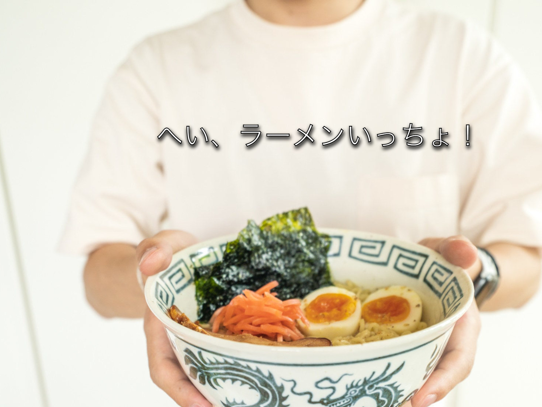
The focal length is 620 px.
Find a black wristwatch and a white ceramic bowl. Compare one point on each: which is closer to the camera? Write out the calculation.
Black wristwatch: pixel (486, 277), depth ≈ 46.6 cm
White ceramic bowl: pixel (319, 371), depth ≈ 31.2 cm
Depths: 31.2 < 46.6
Closer to the camera: white ceramic bowl
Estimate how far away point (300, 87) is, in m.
0.53
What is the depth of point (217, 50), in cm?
54.3
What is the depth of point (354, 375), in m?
0.32
